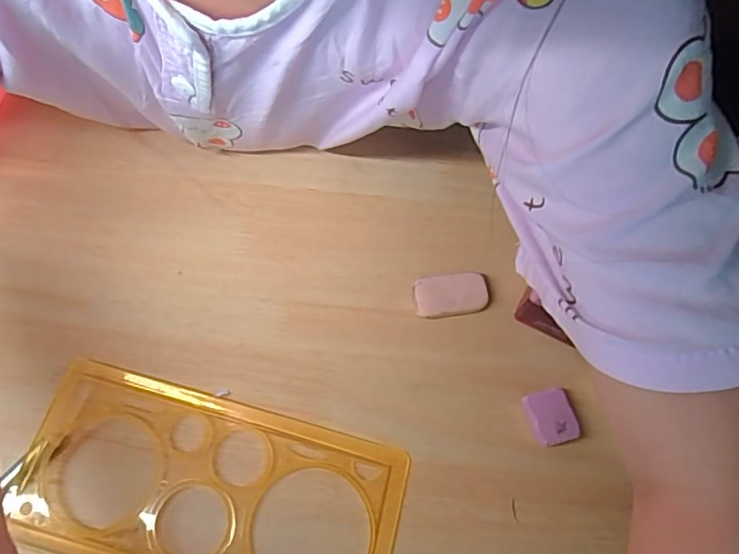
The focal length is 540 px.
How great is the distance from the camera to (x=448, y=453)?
316 mm

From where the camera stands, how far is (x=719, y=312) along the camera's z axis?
0.522ft

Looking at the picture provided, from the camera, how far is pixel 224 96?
0.911 ft

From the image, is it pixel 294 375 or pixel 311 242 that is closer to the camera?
pixel 294 375

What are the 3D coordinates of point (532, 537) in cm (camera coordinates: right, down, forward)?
(8.9, 14.4, 30.3)

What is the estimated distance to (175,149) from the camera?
392mm

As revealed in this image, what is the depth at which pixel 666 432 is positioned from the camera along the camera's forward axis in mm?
164

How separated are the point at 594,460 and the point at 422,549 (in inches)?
4.36

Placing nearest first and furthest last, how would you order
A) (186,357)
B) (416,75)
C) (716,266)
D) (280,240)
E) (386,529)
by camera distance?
(716,266) → (416,75) → (386,529) → (186,357) → (280,240)

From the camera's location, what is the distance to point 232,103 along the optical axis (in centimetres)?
28.8

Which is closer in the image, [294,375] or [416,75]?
[416,75]

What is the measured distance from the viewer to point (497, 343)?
34.4 centimetres

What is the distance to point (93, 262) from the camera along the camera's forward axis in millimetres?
348

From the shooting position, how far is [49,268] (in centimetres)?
34.6

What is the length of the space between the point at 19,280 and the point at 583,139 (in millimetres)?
341

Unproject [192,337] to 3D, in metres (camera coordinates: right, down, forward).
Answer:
(-0.111, 0.038, 0.333)

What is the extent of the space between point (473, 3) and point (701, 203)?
93 millimetres

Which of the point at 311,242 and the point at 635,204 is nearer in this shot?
the point at 635,204

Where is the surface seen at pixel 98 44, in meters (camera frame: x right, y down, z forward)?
(-0.126, -0.108, 0.246)

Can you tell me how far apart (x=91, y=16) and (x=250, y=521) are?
26.1cm

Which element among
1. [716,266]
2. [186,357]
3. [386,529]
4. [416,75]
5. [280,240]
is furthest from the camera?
[280,240]

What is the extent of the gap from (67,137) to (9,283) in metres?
0.120

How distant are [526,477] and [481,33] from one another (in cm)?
24.0
